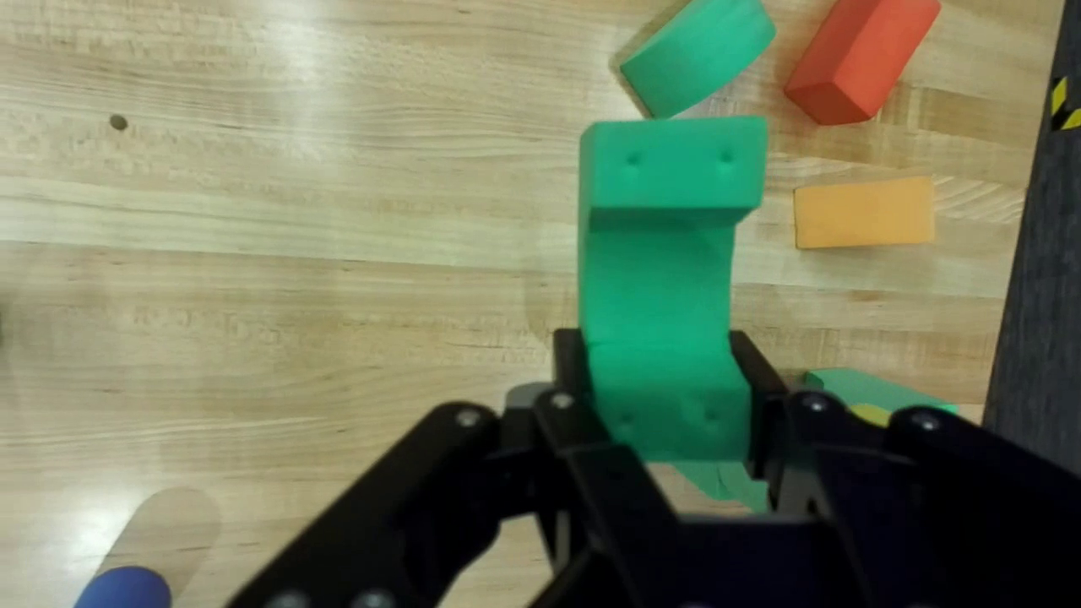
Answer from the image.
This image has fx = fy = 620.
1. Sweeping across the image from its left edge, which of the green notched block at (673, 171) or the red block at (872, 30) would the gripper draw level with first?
the green notched block
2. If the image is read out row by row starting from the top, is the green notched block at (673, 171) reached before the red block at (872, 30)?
no
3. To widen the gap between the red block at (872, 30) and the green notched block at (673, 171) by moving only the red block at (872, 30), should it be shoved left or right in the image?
right
